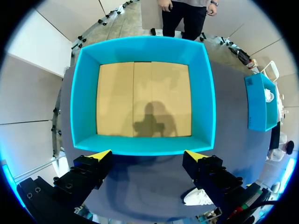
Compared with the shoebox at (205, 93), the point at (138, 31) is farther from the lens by thirty-three inches.
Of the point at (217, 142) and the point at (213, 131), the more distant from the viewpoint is the point at (217, 142).
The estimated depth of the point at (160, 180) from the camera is fourteen inches.
